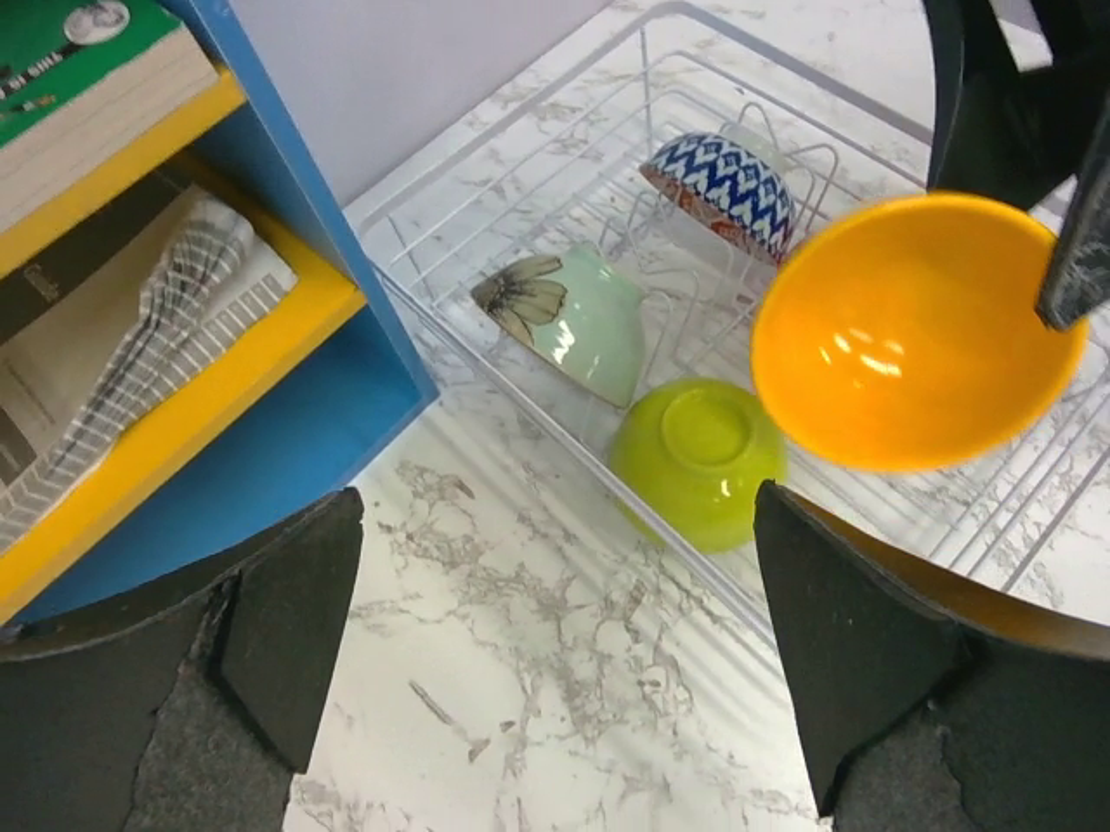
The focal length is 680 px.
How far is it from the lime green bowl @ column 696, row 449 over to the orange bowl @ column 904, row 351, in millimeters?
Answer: About 122 millimeters.
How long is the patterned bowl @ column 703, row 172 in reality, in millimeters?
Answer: About 96 millimeters.
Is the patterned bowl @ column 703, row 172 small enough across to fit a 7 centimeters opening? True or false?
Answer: True.
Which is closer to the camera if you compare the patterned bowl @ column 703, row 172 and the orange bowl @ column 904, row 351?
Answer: The orange bowl.
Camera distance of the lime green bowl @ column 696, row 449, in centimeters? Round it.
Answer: About 38 centimeters.
